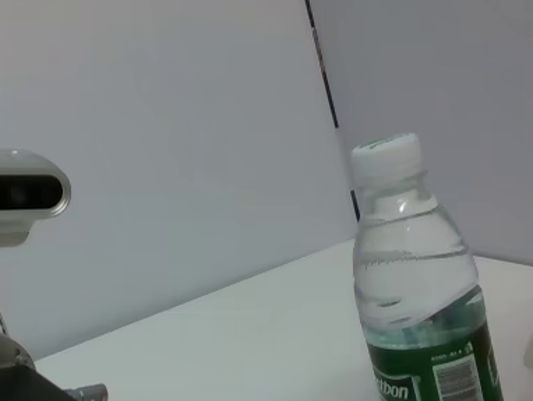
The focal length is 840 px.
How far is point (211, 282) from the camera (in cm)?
89.9
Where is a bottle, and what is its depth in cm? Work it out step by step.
Pixel: (424, 338)
Endpoints: (363, 329), (484, 300)
Span in pixels = √((484 − 363)² + (329 − 300)²) = 124 px
Actual span ≈ 5.8 cm
Depth = focal length × actual span / span in pixels = 840 × 5.8 / 124 = 39.3 cm
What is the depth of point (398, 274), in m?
0.40
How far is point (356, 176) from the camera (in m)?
0.41
